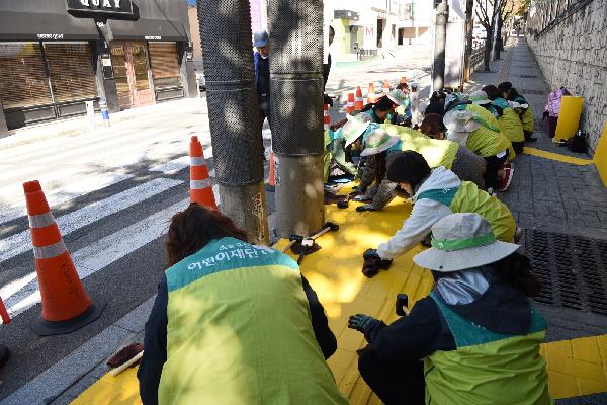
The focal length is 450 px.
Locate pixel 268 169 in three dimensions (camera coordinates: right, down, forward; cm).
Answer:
(-58, -54, 741)

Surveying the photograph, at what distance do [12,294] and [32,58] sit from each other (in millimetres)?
12708

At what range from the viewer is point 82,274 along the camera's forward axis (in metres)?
4.28

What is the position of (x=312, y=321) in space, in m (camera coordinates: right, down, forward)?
(0.04, 0.50, 1.88)

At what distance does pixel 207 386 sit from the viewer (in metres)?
1.37

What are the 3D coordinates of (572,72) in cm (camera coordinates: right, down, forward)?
(697, -338, 1163)

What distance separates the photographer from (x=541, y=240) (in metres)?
4.56

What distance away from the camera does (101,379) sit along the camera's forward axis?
9.13 feet

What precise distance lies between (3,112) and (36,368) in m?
12.5

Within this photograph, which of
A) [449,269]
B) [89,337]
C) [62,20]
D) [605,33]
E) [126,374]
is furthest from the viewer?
[62,20]

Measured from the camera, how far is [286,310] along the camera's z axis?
156 cm

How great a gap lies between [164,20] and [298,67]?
17255 mm

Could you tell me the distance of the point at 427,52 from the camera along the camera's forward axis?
50.5 metres

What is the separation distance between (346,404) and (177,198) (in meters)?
5.24

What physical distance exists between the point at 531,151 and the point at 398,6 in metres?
65.0

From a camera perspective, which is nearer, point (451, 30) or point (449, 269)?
point (449, 269)

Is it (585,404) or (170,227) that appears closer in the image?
(170,227)

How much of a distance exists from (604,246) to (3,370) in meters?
5.20

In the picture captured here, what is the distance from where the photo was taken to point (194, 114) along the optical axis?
15.6 meters

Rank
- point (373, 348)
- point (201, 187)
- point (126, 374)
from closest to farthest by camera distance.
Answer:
point (373, 348) < point (126, 374) < point (201, 187)

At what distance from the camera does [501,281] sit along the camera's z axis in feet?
6.15

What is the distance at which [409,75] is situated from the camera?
25.5 m

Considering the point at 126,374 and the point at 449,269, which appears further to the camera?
the point at 126,374
